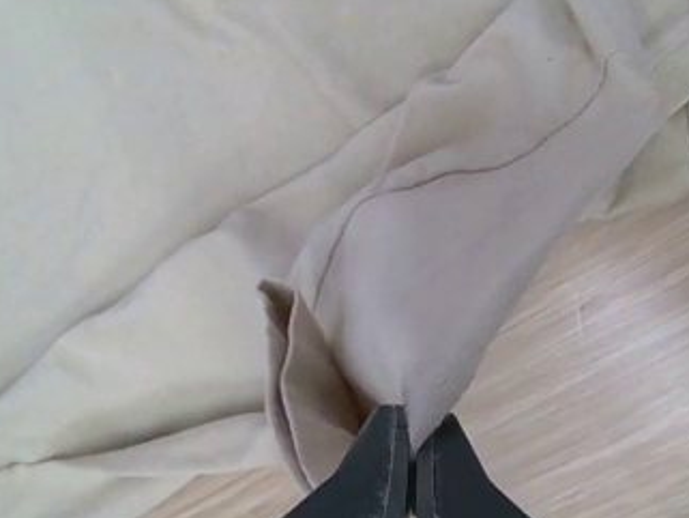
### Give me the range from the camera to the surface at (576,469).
Close to 13.4 inches.

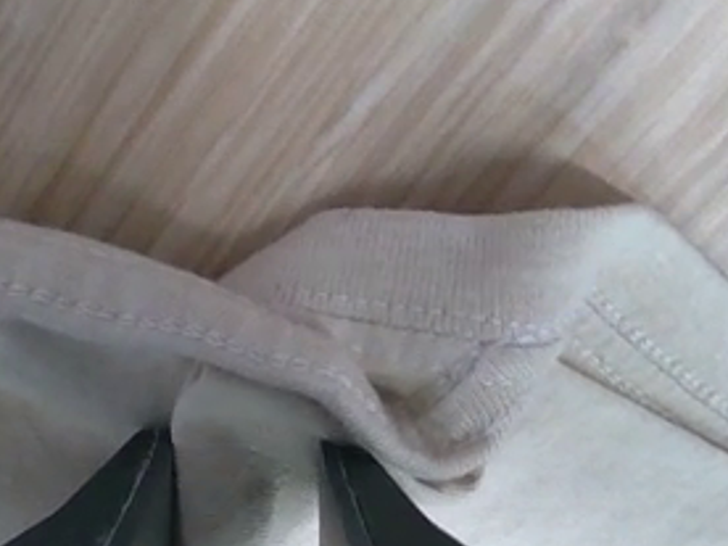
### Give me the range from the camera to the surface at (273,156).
Close to 5.6 inches.

